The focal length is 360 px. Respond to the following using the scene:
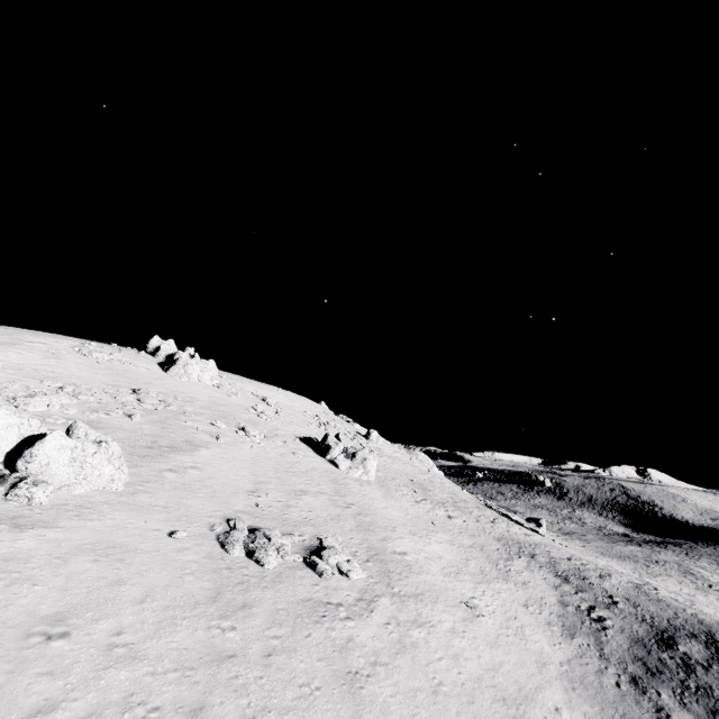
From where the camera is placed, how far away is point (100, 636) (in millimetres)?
9500

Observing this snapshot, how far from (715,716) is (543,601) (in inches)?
310

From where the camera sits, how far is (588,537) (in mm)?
67125

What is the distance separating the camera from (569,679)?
14.8 meters

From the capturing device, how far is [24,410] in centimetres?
2098

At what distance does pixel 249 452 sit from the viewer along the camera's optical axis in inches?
1131

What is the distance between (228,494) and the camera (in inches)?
806

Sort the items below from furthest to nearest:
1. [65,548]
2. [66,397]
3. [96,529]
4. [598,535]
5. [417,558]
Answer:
[598,535], [66,397], [417,558], [96,529], [65,548]

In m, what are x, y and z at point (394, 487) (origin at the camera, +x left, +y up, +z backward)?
(-3.62, -13.05, -36.78)

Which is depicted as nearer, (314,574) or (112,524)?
(112,524)

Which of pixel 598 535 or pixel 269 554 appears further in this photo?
pixel 598 535

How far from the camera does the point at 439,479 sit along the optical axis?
55281mm

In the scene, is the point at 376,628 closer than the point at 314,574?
Yes

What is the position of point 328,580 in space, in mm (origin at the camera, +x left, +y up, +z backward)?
(1363, -9739, -15859)

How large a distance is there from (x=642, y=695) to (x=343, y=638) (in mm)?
12715

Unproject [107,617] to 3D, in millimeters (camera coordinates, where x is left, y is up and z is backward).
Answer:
(7109, -7267, -10133)

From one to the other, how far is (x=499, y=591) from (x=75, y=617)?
20502mm

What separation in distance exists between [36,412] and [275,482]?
14.8m

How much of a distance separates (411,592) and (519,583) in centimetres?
978

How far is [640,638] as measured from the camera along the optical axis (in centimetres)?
1866

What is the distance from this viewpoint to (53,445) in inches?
585

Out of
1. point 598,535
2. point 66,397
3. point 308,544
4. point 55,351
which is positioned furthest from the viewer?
point 598,535

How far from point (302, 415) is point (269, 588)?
129 feet
